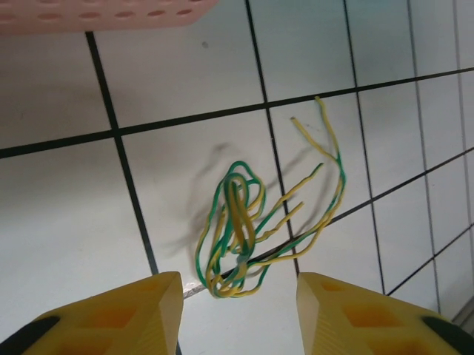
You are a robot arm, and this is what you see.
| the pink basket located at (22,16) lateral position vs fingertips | Left by 8.1 cm |
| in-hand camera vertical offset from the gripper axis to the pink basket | Up by 7.8 cm |
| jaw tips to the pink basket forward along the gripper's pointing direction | 5.4 cm |
